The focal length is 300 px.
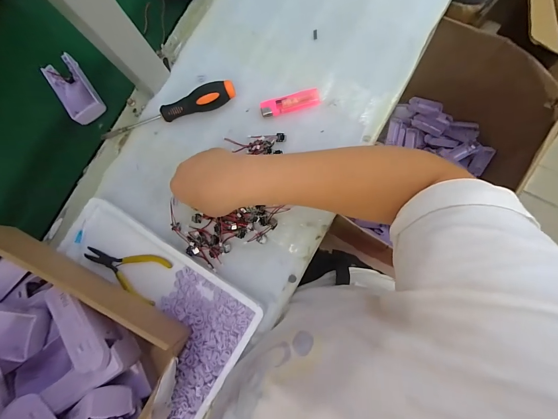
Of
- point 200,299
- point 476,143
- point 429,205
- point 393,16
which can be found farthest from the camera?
point 476,143

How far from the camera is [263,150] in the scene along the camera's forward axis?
0.393 m

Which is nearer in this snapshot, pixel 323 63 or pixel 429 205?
pixel 429 205

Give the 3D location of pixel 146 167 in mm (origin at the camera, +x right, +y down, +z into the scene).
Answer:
(-186, -60, 414)

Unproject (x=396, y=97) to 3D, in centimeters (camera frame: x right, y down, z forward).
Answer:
(15.9, -15.1, 39.9)

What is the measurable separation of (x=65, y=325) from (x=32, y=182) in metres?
0.280

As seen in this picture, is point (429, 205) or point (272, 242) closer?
point (429, 205)

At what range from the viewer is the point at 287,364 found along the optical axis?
0.242 metres

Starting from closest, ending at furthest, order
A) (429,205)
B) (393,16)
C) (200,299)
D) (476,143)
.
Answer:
1. (429,205)
2. (200,299)
3. (393,16)
4. (476,143)

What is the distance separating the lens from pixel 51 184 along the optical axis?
48.7 centimetres

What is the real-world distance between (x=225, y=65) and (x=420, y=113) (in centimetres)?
82.3

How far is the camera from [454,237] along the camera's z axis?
0.213 m

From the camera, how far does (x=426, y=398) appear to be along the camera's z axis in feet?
0.549

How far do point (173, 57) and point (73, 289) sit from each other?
1.113 ft

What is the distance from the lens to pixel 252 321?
1.156ft

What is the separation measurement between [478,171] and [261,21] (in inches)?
34.89

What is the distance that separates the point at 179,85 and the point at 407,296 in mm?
396

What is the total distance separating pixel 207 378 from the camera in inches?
13.56

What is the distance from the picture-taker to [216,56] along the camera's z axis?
0.427 meters

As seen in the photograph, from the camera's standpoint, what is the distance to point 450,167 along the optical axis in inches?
10.98

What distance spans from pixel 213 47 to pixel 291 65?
0.393 ft

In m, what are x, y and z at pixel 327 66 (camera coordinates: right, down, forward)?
(0.068, -0.197, 0.409)

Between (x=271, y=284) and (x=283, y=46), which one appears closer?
(x=271, y=284)
